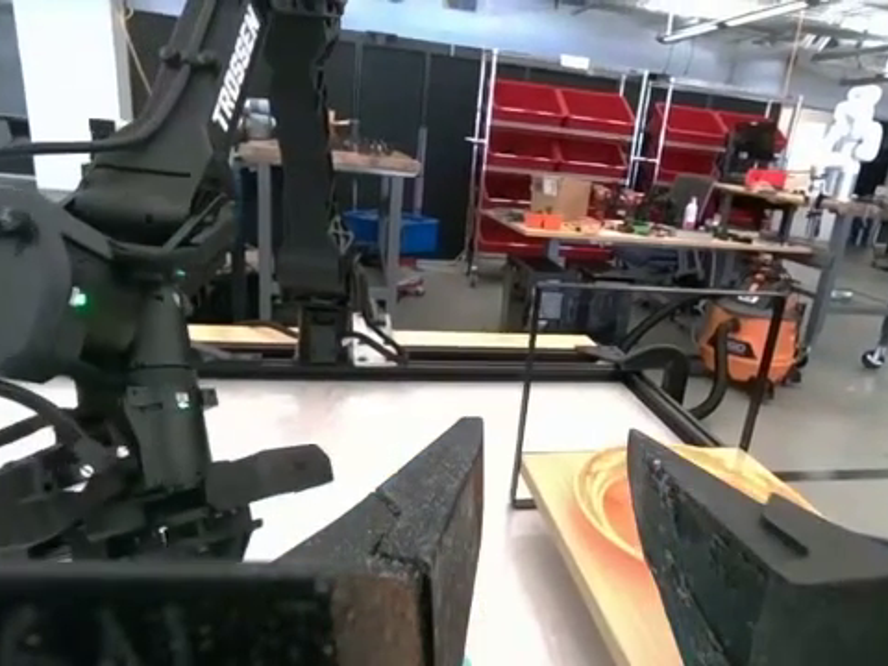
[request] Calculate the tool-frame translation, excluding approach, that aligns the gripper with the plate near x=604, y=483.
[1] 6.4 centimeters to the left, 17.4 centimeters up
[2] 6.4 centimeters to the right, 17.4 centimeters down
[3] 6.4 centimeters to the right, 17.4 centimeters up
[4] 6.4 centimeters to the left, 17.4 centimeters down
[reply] [2] 6.4 centimeters to the right, 17.4 centimeters down
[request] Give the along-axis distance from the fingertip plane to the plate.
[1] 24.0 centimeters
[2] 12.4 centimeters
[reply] [1] 24.0 centimeters
